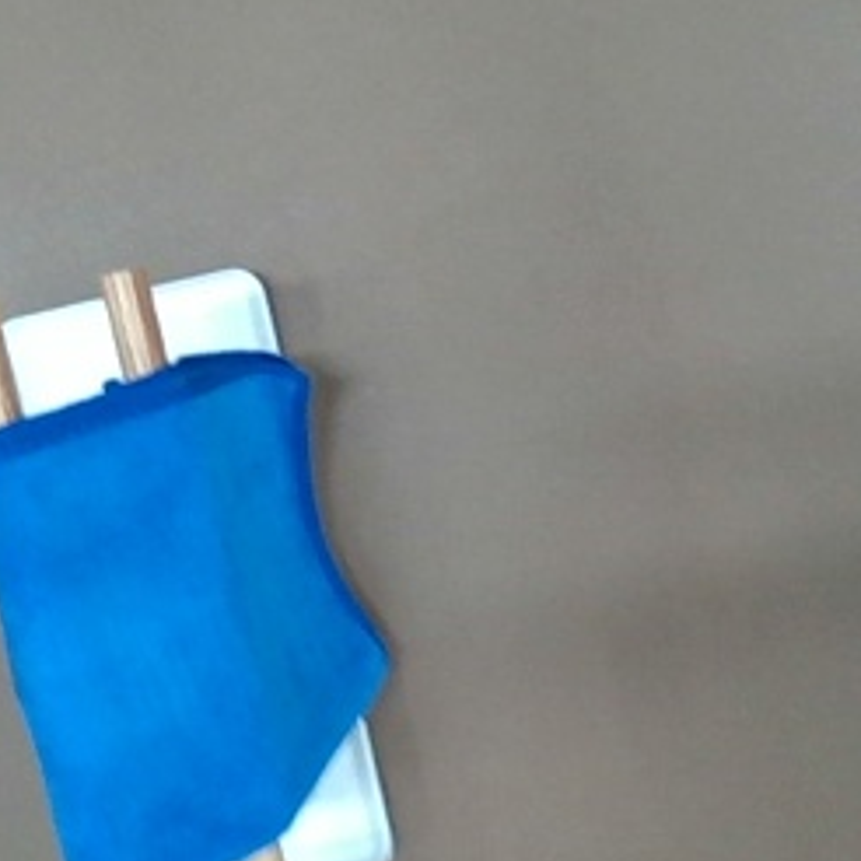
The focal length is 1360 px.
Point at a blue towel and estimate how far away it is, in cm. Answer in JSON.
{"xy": [194, 645], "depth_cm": 41.9}
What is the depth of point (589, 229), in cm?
52.4
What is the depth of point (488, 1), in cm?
51.9
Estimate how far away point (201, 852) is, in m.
0.418
